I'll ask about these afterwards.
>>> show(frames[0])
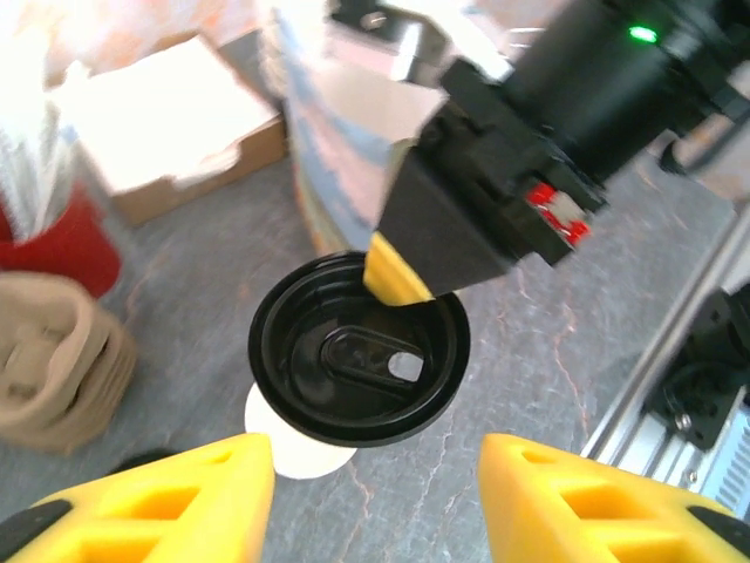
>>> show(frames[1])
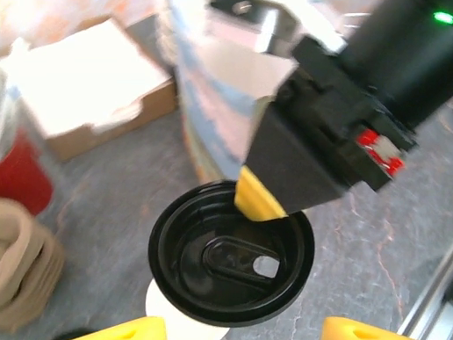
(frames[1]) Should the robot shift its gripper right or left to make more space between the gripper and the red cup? right
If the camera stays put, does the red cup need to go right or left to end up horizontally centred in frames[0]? right
